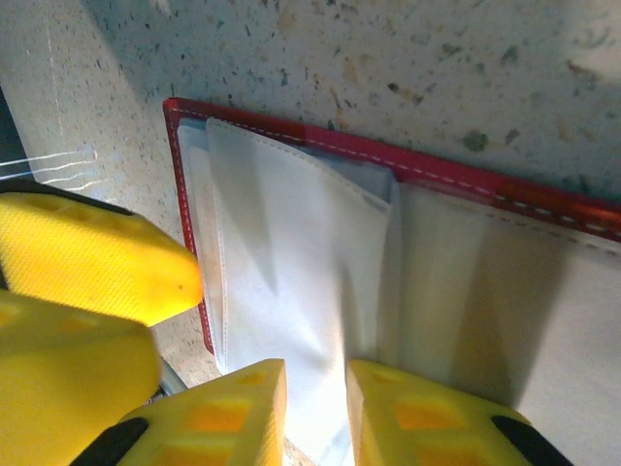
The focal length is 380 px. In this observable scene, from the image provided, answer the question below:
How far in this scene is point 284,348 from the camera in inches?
4.50

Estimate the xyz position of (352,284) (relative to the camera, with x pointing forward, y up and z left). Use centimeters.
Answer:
(8.4, -1.1, -0.9)

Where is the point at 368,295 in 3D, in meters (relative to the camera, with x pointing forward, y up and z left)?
(0.082, -0.013, -0.012)

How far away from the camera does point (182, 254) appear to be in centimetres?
11.3

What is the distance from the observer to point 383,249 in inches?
2.93

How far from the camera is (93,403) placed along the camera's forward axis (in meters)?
0.07

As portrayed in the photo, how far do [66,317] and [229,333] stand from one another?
0.07 metres

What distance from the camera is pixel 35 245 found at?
0.355 ft

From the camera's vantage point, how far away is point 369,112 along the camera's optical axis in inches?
2.80

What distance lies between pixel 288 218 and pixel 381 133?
0.105 ft

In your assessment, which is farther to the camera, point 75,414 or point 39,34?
point 39,34

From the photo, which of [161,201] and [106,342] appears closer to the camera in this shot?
[106,342]

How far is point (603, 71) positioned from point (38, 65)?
12.82 inches

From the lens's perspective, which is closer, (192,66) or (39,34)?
(192,66)

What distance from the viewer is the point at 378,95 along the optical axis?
6.8 cm

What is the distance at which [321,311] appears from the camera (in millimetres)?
95

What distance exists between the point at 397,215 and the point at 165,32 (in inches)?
3.82

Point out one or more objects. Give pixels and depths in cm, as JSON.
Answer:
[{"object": "red card holder", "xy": [437, 163], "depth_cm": 6.3}]
